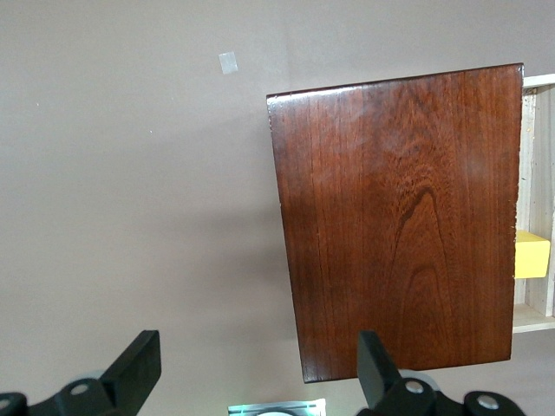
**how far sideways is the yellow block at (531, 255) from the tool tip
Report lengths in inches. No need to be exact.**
right by 13 in

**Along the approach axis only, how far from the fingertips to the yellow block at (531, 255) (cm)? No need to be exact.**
around 26 cm

